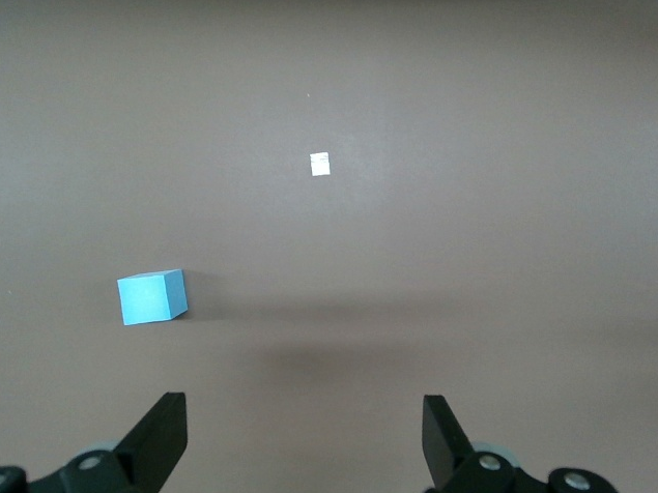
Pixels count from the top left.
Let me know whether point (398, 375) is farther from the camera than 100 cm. No
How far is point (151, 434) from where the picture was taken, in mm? 122
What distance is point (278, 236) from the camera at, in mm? 556
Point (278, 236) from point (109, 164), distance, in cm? 25.3
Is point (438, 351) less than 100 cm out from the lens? Yes
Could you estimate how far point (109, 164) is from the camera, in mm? 552
